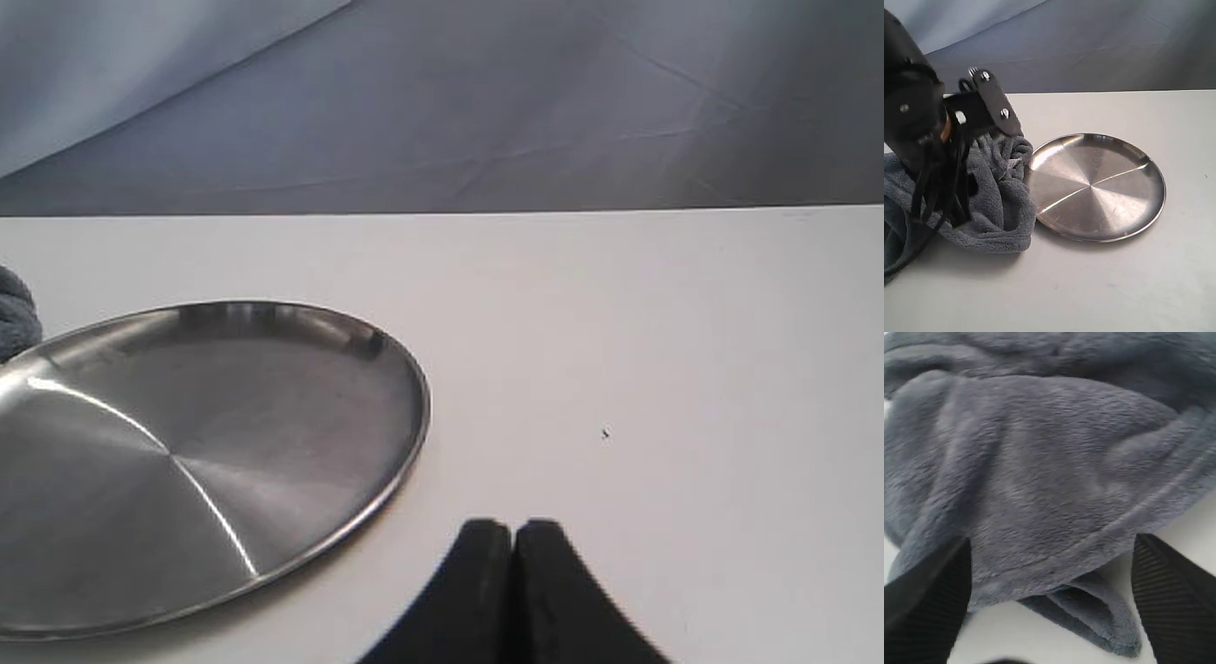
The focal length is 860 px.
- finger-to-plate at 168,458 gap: 33.1 centimeters.
